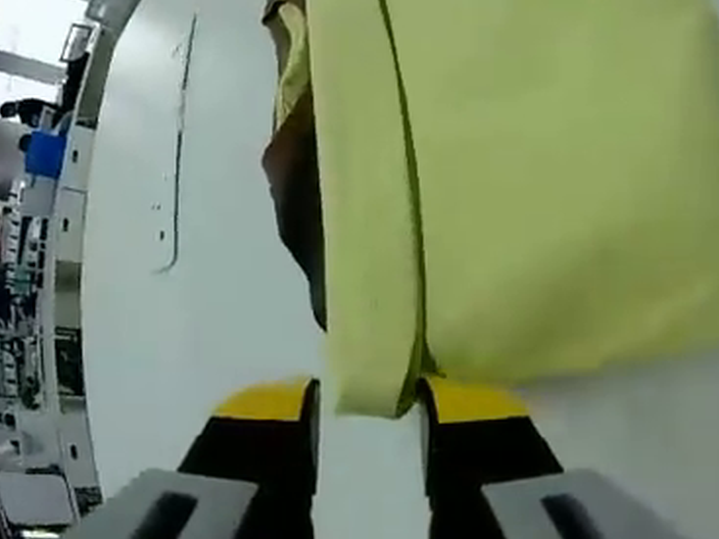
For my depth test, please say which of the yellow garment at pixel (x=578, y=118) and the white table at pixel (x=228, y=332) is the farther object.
white table
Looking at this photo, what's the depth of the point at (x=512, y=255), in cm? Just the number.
11.1
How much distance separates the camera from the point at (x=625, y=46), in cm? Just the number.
9.4
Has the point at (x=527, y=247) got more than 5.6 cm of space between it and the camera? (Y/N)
Y
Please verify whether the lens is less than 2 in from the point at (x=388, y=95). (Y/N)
N
